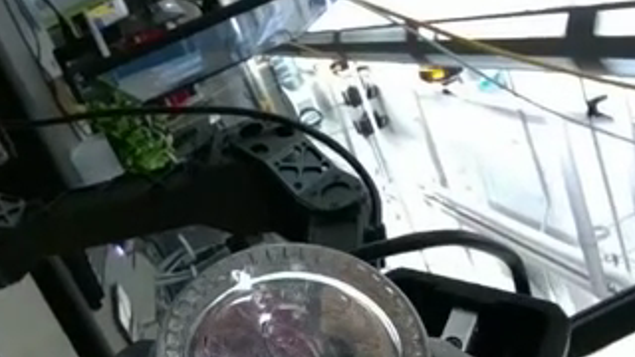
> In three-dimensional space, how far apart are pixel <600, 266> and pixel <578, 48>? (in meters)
1.299 m
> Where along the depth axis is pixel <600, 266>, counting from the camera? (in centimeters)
342.2 cm
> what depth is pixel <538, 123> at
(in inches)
146.9 in
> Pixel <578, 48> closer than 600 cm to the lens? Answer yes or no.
Yes
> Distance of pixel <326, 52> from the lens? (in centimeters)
455.5 cm
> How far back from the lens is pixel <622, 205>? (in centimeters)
325.9 cm
